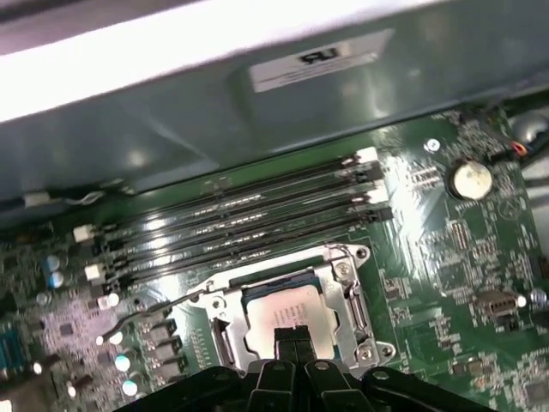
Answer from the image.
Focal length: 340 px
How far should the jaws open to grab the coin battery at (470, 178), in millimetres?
~23 mm
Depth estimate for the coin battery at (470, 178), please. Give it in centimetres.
~17.8 cm
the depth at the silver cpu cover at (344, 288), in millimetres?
~182 mm
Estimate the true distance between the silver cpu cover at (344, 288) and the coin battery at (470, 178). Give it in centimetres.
~8.8 cm
